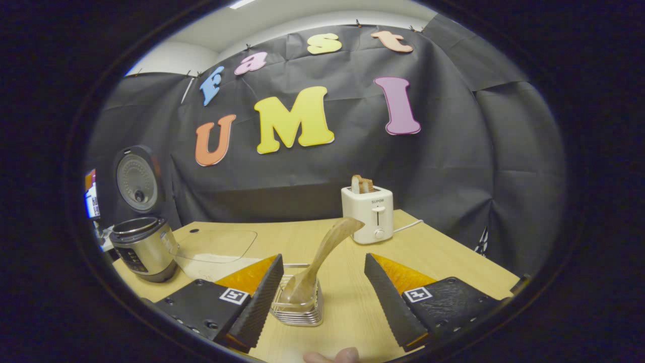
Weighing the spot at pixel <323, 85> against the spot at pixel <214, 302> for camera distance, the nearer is the spot at pixel <214, 302>.
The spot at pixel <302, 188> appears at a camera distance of 67cm.
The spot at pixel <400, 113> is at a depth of 51cm.
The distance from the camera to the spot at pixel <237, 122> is 69cm.
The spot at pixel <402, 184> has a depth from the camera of 62cm.
